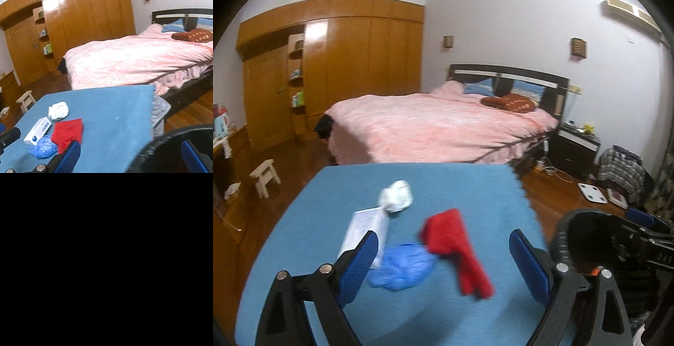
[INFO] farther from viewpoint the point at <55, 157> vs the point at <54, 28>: point at <54, 28>
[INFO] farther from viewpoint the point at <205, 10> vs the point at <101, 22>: point at <101, 22>
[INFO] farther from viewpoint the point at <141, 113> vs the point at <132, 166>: point at <141, 113>
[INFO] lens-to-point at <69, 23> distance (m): 2.8
